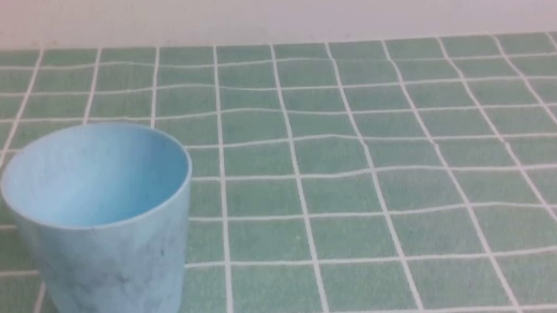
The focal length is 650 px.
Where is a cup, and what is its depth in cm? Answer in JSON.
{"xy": [95, 194], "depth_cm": 32.5}
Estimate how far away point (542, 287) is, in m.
0.36
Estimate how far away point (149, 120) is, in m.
0.49
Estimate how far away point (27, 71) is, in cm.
54.4
